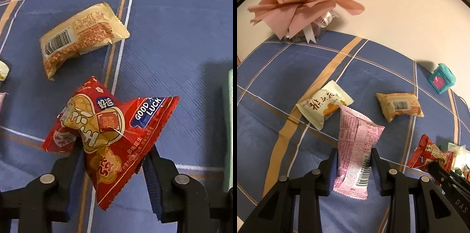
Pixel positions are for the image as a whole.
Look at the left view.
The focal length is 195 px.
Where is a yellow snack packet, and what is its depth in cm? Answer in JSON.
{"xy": [82, 36], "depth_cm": 18.7}
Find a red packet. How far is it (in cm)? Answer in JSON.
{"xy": [112, 134], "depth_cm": 10.1}
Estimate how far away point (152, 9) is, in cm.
21.5
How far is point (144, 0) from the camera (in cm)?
22.3
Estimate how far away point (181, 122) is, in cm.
16.6
